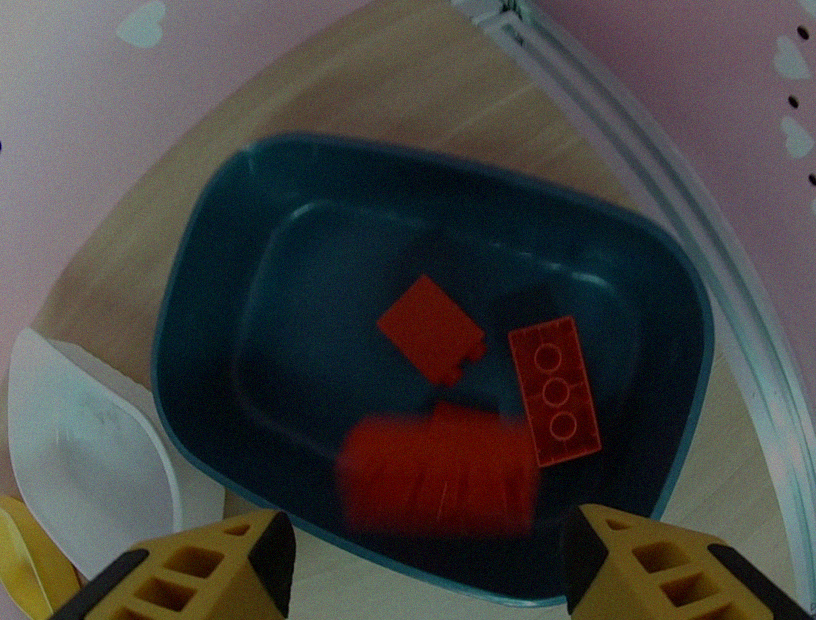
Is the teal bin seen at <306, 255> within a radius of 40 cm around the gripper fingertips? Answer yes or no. Yes
